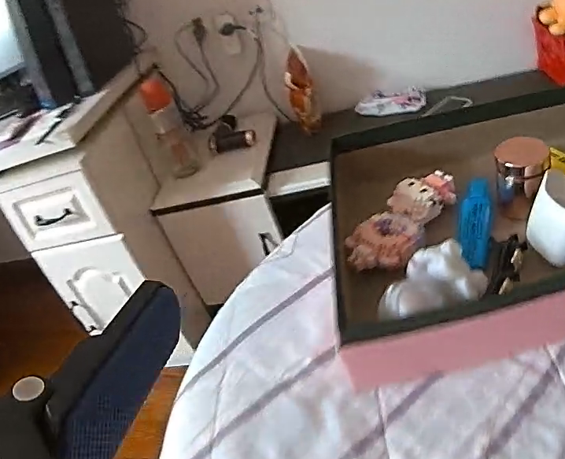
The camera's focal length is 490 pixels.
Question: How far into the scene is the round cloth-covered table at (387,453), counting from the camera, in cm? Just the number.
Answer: 24.8

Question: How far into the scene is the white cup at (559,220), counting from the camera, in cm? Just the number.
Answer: 28.2

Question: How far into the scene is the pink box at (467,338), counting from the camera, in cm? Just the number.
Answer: 25.8

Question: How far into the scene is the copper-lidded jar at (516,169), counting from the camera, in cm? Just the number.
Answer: 32.7

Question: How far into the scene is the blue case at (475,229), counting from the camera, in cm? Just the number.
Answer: 34.3

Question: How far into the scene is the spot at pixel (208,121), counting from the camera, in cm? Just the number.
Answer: 139.2

